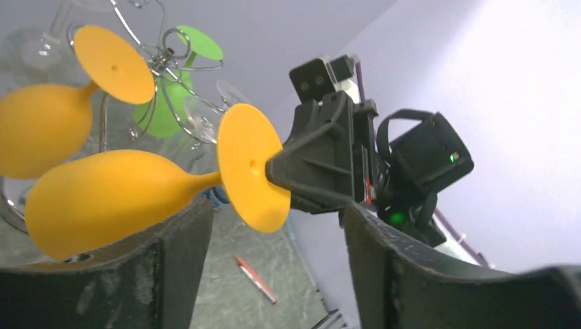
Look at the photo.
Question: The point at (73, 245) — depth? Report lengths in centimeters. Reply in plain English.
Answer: 17.1 cm or so.

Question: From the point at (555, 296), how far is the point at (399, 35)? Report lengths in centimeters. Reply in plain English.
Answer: ~98.7 cm

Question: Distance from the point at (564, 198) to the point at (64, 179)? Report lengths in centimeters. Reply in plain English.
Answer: Close to 90.4 cm.

